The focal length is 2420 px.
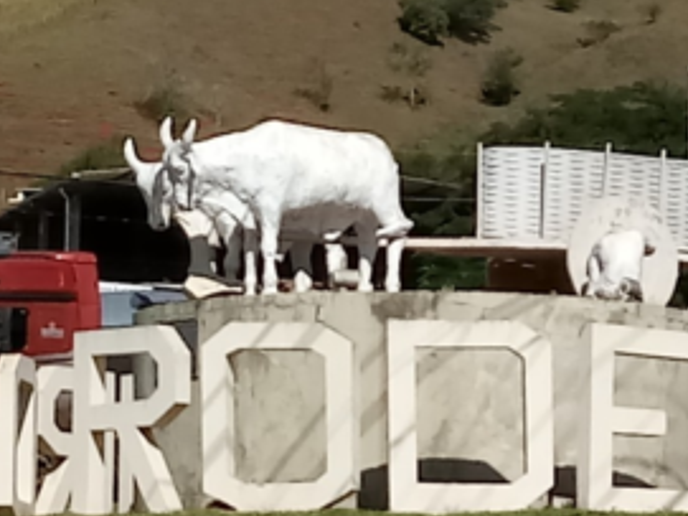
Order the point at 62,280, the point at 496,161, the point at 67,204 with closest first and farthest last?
1. the point at 496,161
2. the point at 62,280
3. the point at 67,204

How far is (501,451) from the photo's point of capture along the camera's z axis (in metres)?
23.2

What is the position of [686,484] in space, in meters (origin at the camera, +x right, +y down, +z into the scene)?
(3.43, 2.26, 24.07)

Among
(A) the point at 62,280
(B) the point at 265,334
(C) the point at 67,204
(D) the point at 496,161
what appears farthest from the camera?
(C) the point at 67,204

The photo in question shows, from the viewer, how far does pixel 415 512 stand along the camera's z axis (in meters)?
21.8

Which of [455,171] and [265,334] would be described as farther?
[455,171]

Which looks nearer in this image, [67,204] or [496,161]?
[496,161]

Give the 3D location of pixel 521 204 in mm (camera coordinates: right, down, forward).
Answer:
(1927, -578, 26162)

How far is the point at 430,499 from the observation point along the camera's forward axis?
72.0 ft

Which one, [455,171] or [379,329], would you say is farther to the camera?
[455,171]

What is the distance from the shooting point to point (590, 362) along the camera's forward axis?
22.0 m

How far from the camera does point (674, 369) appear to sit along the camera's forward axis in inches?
934

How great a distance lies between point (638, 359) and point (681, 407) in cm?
86

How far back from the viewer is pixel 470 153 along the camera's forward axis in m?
65.7

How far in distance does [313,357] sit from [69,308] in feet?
42.8

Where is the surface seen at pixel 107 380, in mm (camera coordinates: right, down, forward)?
(-2359, 1218, 24179)

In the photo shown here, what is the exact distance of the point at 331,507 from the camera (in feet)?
72.0

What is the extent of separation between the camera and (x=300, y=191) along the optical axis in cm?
2338

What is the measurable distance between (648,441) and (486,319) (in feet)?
8.69

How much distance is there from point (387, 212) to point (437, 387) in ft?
6.31

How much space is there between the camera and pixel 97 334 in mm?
23730

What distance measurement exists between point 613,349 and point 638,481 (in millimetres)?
2054

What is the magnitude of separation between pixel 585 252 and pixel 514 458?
131 inches
